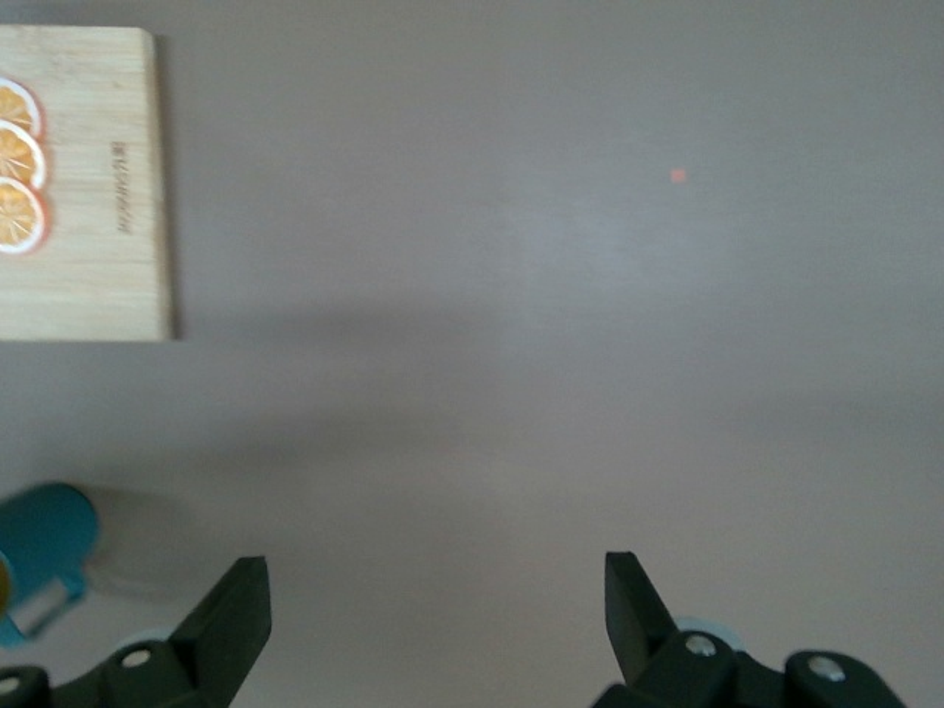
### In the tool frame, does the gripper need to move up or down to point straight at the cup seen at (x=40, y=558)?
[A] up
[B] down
[B] down

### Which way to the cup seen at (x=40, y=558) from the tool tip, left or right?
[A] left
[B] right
[A] left

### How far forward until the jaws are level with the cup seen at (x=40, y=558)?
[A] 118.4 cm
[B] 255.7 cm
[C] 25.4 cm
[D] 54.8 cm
[C] 25.4 cm

